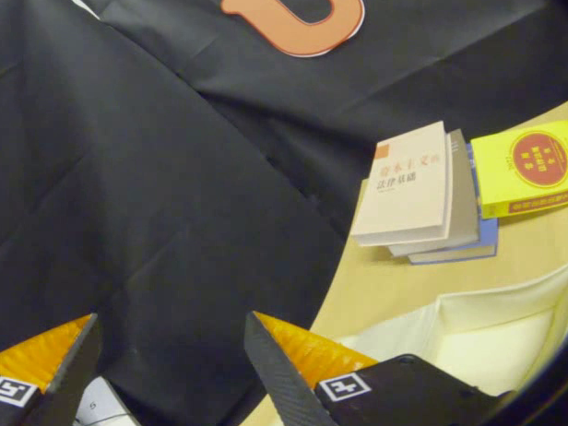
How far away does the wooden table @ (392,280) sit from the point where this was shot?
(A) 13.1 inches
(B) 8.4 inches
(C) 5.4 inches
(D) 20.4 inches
(D) 20.4 inches
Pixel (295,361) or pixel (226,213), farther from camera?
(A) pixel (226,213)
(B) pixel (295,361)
(A) pixel (226,213)
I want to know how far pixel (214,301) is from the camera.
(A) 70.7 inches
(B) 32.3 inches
(B) 32.3 inches
